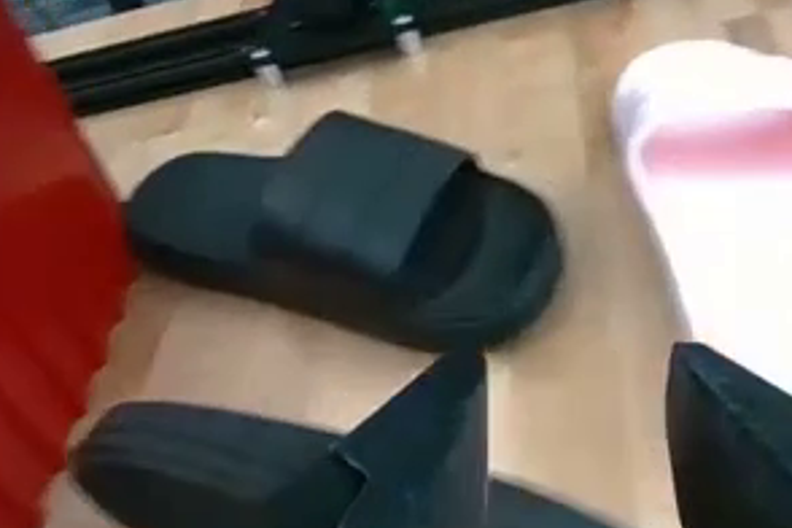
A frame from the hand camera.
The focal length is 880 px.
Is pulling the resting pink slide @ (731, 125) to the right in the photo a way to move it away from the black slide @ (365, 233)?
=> Yes.
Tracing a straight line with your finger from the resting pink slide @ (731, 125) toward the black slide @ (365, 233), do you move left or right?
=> Left.
